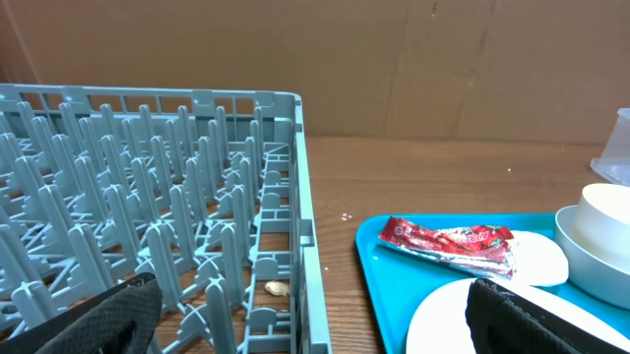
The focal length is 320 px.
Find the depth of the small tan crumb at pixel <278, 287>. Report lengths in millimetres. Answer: I'd say 289mm.
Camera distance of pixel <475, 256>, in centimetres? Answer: The camera is 30.6cm from pixel <475, 256>.
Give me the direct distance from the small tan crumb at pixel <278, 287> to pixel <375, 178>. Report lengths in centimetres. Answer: Close to 25.6cm.
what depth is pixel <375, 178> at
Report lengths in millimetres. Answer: It's 489mm away.
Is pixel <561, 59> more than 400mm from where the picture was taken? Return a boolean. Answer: True
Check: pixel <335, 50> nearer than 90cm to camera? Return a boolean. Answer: True
